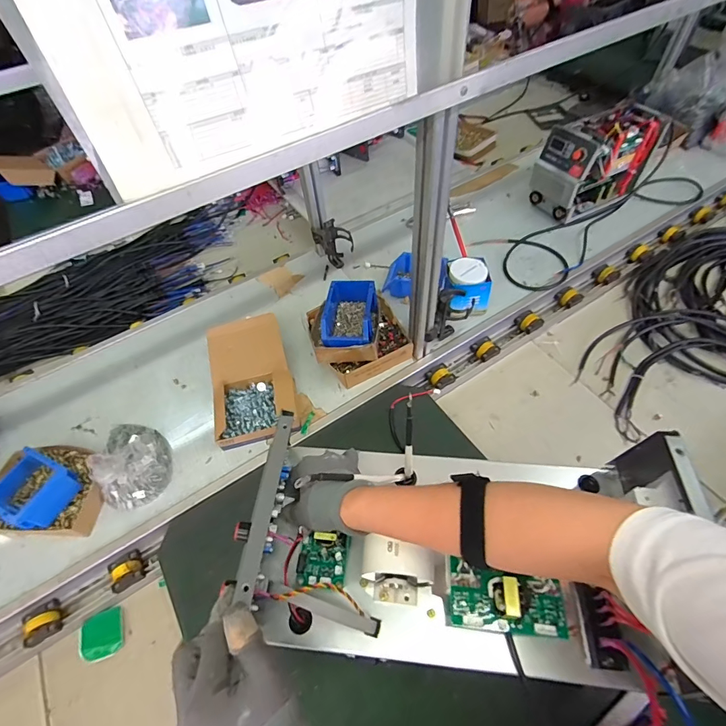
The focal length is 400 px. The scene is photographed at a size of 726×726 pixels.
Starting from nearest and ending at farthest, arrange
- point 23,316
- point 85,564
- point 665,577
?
point 665,577 → point 85,564 → point 23,316

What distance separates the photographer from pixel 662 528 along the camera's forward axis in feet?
0.83

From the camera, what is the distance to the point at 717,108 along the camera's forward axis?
1.37 metres

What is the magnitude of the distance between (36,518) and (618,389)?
1.23 metres

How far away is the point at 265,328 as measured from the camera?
0.91 m

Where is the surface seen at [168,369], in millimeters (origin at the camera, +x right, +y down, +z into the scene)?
(-474, 16, 964)

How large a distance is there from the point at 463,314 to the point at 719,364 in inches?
26.88

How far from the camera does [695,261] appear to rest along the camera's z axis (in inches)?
47.01

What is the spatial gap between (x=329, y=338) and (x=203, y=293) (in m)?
0.57

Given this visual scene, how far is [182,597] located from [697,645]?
69.8cm

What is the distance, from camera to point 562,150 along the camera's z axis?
1088 millimetres

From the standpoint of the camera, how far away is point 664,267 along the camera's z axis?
1.19m

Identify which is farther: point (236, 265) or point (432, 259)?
point (236, 265)

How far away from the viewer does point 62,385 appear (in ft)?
3.17

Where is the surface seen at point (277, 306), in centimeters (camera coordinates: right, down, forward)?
(-22.8, -15.0, 105.2)

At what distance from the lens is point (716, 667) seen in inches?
8.29

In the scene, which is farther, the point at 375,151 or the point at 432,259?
the point at 375,151

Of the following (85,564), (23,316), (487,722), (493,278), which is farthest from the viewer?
(23,316)

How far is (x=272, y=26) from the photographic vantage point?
0.36m

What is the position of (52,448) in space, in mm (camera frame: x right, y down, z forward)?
(-629, 174, 801)

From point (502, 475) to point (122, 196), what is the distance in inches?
20.75

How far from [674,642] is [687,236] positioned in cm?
143.5
